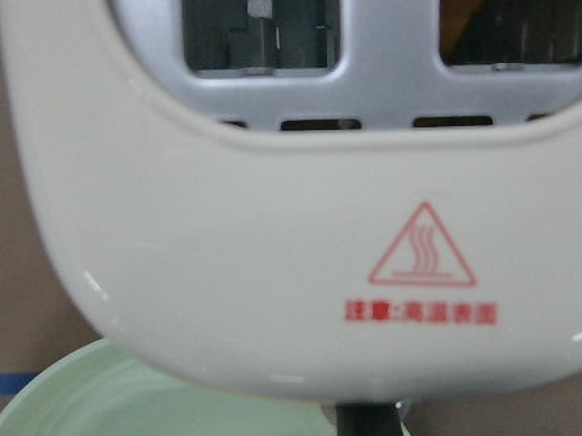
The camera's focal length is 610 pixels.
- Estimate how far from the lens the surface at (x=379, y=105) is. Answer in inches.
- Roughly 3.9 inches.
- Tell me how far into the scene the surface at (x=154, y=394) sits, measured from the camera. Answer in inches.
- I'd say 10.4 inches.
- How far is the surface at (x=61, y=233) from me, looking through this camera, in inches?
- Around 4.1 inches.
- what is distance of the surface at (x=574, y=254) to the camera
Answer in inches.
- 3.9 inches from the camera.
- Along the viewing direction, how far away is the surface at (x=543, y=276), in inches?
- The surface at (x=543, y=276) sits about 3.9 inches away.
